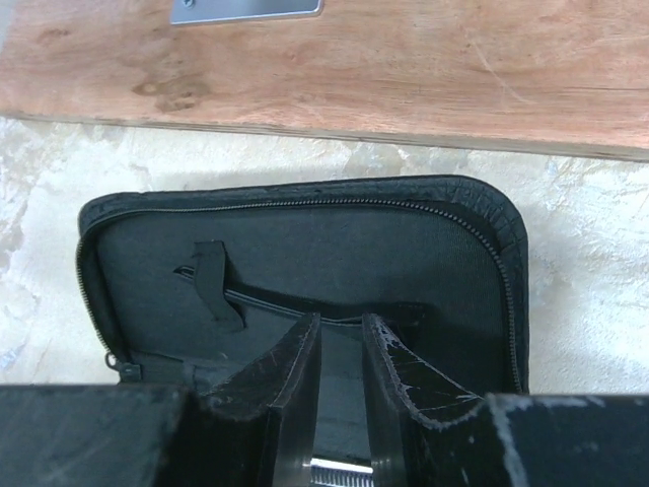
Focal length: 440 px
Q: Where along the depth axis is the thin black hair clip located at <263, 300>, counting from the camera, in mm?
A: Approximately 194 mm.
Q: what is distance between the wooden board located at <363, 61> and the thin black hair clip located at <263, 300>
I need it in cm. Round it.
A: Close to 12 cm.
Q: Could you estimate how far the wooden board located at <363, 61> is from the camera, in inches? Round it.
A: The wooden board located at <363, 61> sits about 8 in away.
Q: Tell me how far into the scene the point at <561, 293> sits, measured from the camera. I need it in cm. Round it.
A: It's about 17 cm away.
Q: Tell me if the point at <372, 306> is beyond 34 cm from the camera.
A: no
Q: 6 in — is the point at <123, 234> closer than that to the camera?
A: no
